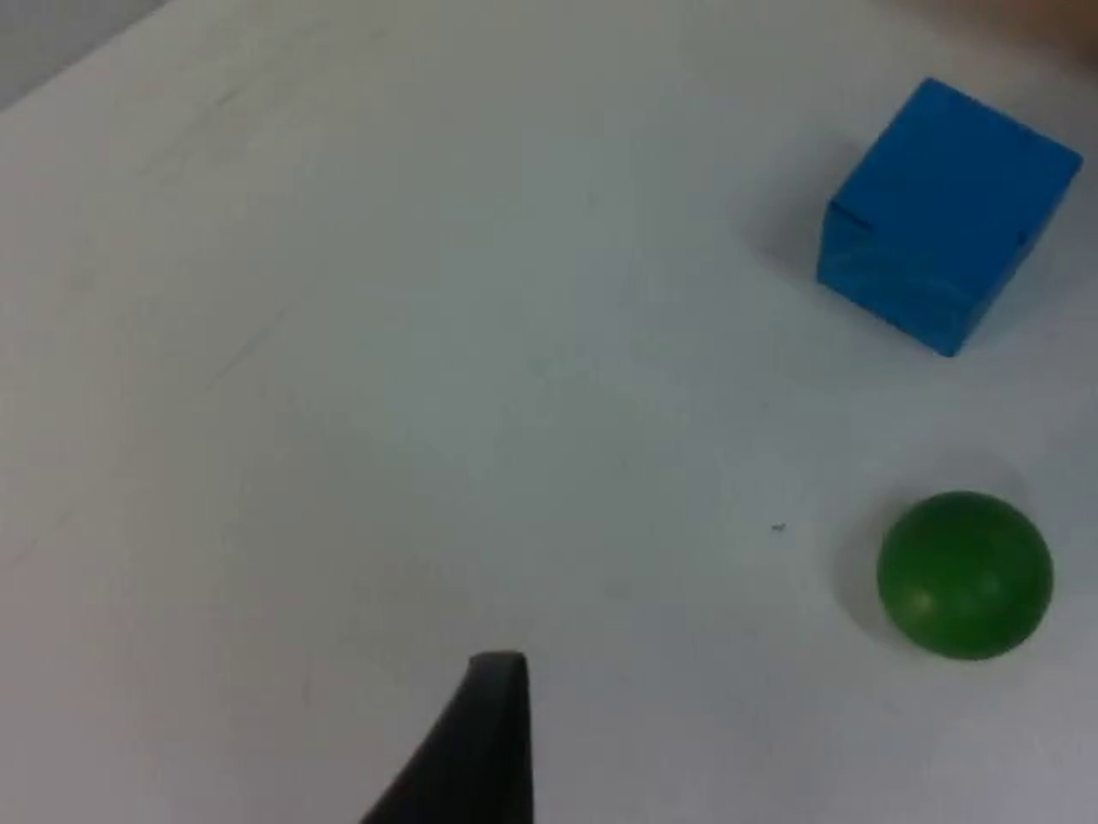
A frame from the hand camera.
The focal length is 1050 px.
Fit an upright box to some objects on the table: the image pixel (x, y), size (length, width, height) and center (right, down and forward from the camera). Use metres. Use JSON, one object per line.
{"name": "green ball", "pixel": [961, 574], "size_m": [0.041, 0.041, 0.034], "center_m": [0.110, 0.046, 0.283]}
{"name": "blue cube", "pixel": [942, 210], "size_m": [0.049, 0.049, 0.053], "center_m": [0.113, -0.052, 0.308]}

